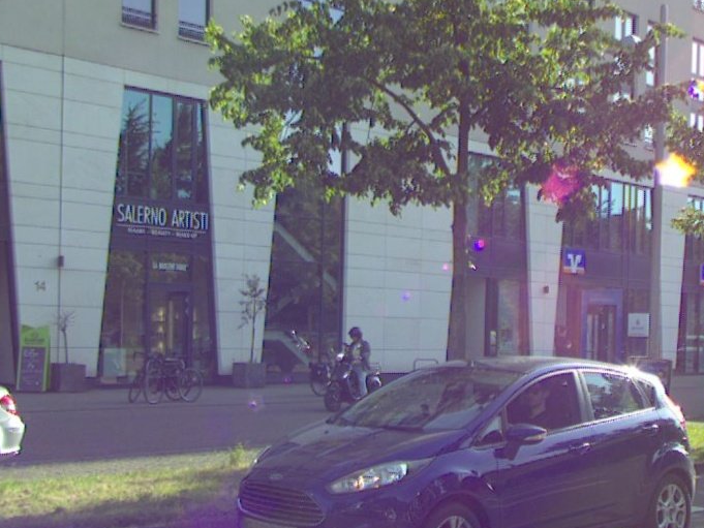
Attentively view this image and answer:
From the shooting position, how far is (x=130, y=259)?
30.4m

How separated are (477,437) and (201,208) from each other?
1952 centimetres

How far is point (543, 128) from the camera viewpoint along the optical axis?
12892 millimetres

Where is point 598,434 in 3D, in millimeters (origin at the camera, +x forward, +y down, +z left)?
(7304, 1171, -1745)

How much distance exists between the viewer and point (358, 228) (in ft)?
94.5

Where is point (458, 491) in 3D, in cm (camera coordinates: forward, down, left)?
(634, 137, -66)

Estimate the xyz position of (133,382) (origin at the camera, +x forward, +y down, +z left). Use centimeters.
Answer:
(1998, 225, 431)

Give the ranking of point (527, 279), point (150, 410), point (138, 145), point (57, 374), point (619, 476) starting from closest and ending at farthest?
1. point (619, 476)
2. point (150, 410)
3. point (57, 374)
4. point (527, 279)
5. point (138, 145)

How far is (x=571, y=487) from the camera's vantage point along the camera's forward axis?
7078 millimetres

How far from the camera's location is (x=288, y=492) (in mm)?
6700

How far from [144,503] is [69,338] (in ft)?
50.3

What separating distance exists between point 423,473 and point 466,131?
22.2 feet

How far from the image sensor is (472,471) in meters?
6.42

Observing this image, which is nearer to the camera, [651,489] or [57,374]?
[651,489]

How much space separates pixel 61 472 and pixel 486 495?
16.8 feet

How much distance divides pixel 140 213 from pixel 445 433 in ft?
61.8

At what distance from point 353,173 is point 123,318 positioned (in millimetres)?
20039

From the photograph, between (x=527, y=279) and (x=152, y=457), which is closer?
(x=152, y=457)

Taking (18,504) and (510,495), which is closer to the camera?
(510,495)

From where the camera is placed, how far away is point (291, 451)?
6.88 m

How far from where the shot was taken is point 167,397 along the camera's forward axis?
70.2ft

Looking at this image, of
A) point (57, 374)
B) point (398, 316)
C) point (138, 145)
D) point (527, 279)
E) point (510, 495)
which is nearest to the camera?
point (510, 495)

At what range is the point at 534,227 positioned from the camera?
3406cm
